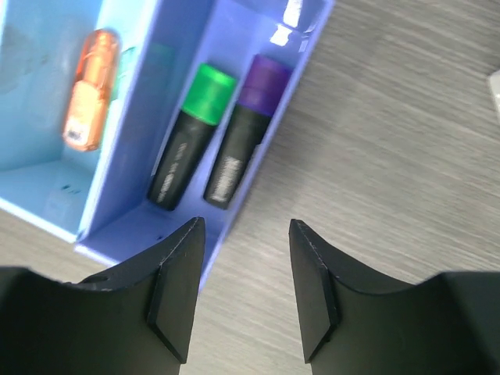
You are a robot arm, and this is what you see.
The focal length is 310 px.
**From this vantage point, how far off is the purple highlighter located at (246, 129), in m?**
0.197 metres

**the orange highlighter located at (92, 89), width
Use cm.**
2.6 centimetres

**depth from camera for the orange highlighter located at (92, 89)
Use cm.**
21.0 centimetres

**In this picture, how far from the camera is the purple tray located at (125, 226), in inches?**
7.8 inches

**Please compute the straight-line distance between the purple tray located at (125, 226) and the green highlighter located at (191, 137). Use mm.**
73 millimetres

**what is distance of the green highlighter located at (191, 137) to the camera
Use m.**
0.204 metres

